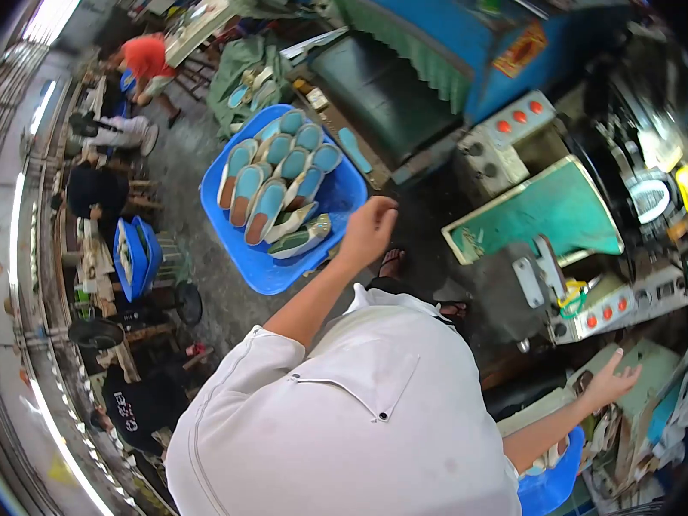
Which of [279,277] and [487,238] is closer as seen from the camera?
[487,238]

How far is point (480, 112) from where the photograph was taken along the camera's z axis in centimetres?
57.8

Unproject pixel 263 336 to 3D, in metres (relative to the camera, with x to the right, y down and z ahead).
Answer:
(-0.123, 0.121, 0.381)

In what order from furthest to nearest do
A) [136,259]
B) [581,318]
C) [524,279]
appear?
[136,259] > [581,318] > [524,279]

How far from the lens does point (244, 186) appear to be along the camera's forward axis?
33.23 inches

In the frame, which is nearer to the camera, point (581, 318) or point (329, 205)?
point (581, 318)

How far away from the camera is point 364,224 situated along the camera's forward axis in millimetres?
464

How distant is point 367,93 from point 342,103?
12.5 centimetres

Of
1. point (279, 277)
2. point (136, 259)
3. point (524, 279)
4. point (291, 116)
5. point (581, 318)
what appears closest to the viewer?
point (524, 279)

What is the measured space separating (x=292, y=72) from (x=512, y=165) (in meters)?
0.93

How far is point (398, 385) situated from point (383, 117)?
0.80 metres

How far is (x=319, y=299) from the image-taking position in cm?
43.6

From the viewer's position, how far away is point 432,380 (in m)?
0.28

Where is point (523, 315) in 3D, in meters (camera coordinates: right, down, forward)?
(0.324, 0.101, 0.386)

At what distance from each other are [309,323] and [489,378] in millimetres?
1260

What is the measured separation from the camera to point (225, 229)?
0.92 metres

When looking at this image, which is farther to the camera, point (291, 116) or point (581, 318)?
point (291, 116)

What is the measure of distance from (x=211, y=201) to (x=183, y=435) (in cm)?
92.1

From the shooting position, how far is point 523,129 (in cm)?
51.0

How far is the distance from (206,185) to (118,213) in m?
1.53

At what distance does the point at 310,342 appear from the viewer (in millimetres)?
441

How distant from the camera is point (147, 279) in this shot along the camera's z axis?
156.9cm

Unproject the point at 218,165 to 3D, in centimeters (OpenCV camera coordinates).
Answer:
(-49.0, -36.4, 90.4)
